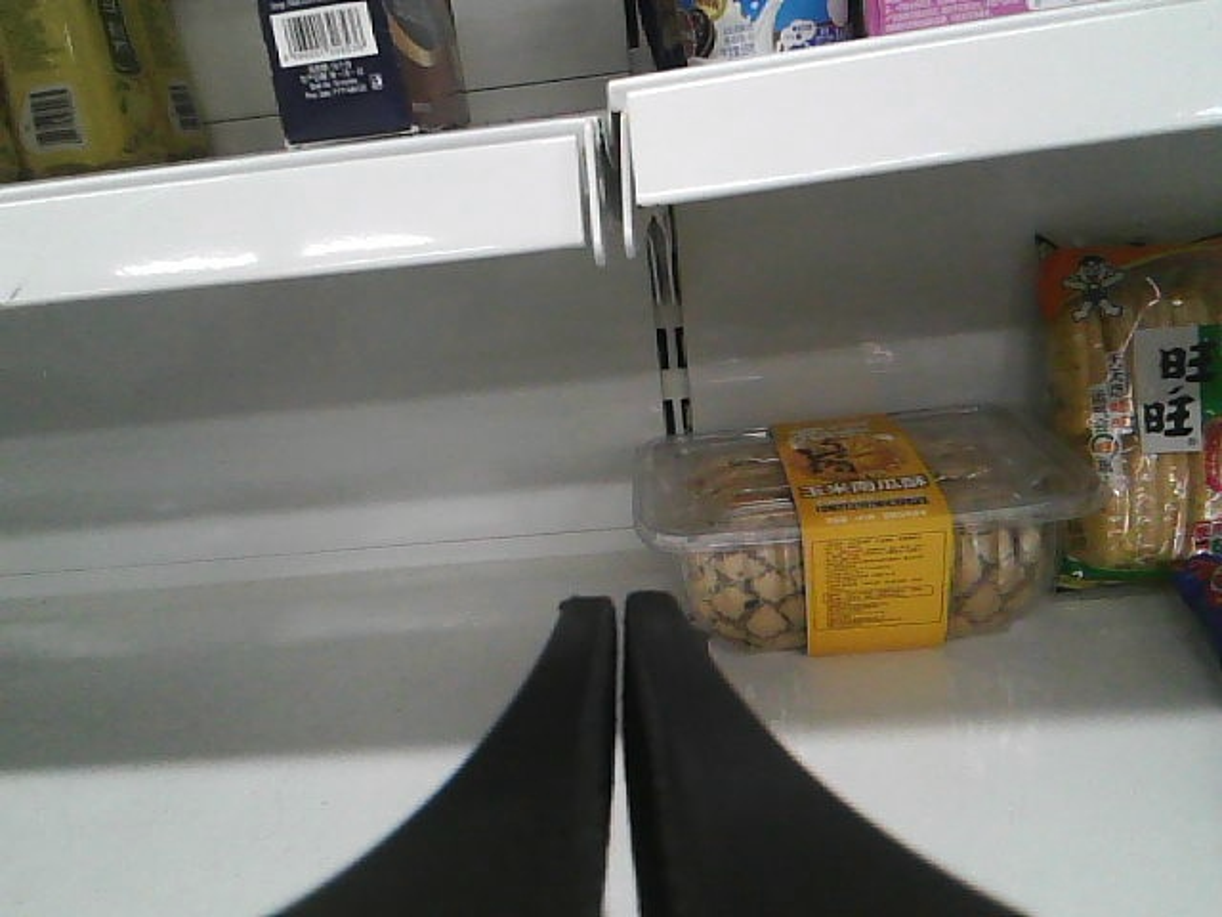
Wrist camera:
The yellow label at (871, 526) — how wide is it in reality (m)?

0.073 meters

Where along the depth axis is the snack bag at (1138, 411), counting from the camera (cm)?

52.9 centimeters

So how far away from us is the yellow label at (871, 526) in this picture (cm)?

46.7 centimeters

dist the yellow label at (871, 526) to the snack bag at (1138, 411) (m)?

0.186 meters

